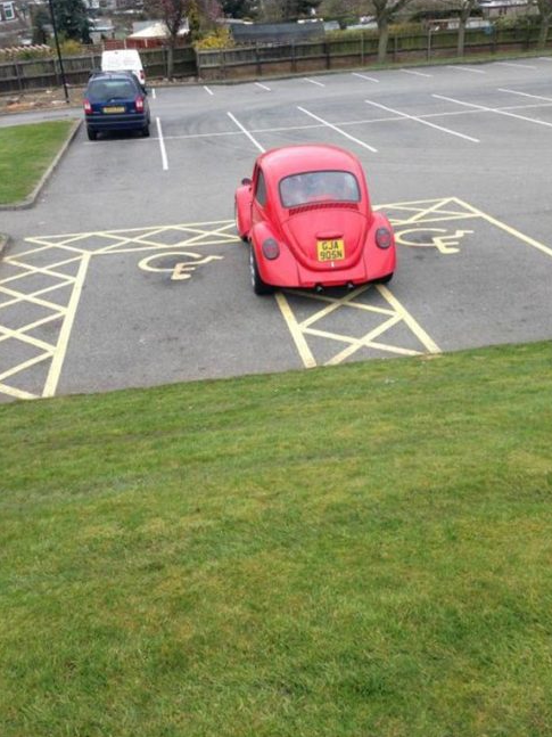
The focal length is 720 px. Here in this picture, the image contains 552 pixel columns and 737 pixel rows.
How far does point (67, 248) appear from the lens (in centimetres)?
1257

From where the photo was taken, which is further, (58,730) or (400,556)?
(400,556)

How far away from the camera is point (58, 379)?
7843 mm

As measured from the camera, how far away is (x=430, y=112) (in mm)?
24233

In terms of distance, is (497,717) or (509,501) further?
(509,501)

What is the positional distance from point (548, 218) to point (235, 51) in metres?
33.2

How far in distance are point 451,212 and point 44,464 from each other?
989 cm

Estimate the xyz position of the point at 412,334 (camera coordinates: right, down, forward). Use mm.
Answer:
(1616, -403, 8521)

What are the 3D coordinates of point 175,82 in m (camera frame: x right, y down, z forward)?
(-5.56, -15.85, 40.13)

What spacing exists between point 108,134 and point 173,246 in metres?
13.2

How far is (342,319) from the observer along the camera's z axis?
906 cm

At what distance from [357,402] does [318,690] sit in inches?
142

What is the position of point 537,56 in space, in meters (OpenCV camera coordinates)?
(15.05, -17.93, 41.52)

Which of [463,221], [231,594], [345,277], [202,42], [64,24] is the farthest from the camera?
[64,24]

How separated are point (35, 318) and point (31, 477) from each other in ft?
15.6

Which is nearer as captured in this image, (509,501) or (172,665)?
(172,665)

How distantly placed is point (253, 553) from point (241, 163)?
15927 mm

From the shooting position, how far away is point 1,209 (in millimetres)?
15042

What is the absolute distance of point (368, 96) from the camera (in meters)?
29.4

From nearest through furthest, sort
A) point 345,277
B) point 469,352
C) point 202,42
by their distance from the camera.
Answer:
point 469,352, point 345,277, point 202,42

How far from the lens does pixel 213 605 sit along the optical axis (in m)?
3.50

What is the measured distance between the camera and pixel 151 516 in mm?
4383

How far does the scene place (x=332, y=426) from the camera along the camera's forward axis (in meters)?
5.75
